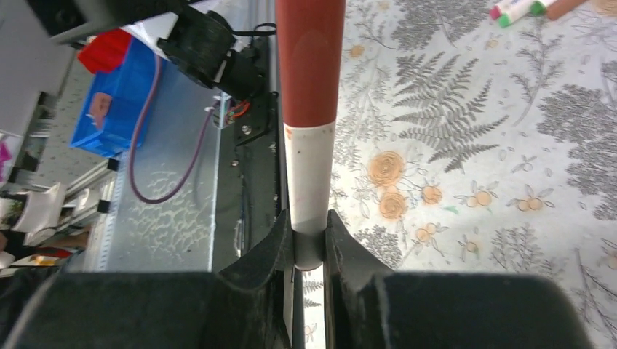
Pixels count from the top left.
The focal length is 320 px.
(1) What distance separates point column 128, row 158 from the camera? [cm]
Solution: It's roughly 73.2 centimetres from the lens.
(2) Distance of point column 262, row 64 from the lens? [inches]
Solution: The depth is 20.1 inches.
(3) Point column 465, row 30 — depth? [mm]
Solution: Maybe 327 millimetres.
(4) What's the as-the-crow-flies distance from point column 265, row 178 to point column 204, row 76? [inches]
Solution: I get 6.3 inches.
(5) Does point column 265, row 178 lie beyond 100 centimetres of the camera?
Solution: no
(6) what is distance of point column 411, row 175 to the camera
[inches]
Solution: It's roughly 12.3 inches from the lens.
